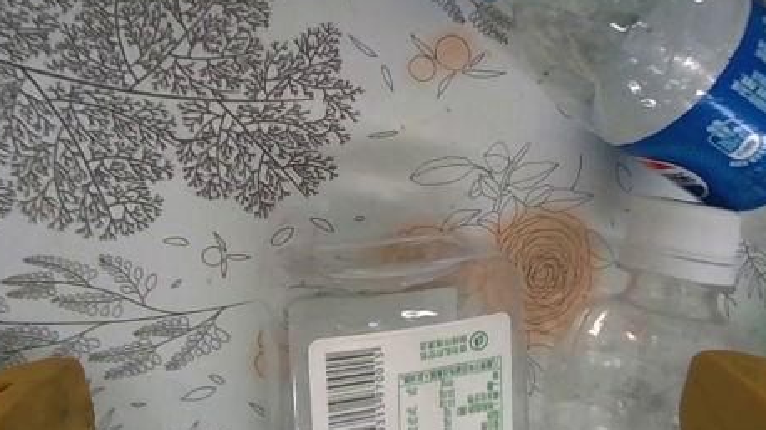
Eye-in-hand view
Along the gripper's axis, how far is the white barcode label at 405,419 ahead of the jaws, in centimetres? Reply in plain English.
The axial distance from the jaws to the white barcode label at 405,419 is 4.7 centimetres.
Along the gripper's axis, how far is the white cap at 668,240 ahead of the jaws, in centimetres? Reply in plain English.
The axial distance from the jaws to the white cap at 668,240 is 8.6 centimetres.
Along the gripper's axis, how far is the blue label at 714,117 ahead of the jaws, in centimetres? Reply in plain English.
The axial distance from the jaws to the blue label at 714,117 is 8.7 centimetres.
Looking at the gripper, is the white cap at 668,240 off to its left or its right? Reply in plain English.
With the gripper as reference, the white cap at 668,240 sits to the right.
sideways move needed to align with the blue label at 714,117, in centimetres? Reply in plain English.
The left/right gap between the gripper fingers and the blue label at 714,117 measures 8.6 centimetres to the right.
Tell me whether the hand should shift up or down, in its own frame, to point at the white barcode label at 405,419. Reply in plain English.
To aim directly at the white barcode label at 405,419, the end effector must shift, in its own frame, down.
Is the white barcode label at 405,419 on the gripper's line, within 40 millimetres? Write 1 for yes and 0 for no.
0
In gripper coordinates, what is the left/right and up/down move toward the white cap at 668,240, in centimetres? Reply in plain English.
In gripper coordinates, pointing the fingers straight at the white cap at 668,240 calls for a shift of 8.0 centimetres to the right and 3.2 centimetres down.
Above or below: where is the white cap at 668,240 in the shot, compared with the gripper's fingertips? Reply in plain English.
The white cap at 668,240 appears above the gripper's fingertips in the shot.
